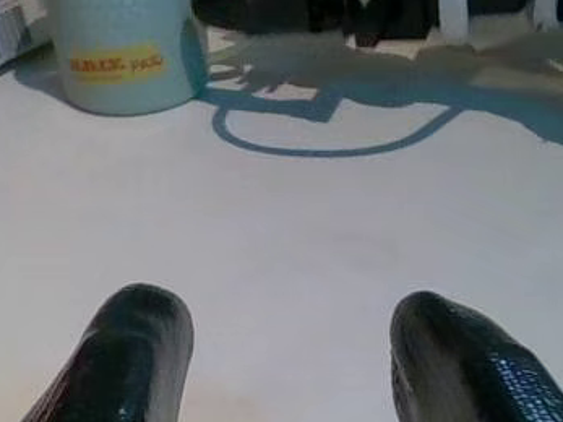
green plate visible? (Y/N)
N
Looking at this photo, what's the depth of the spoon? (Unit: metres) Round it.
Not found
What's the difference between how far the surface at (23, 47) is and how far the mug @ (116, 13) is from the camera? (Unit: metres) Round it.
0.08 m
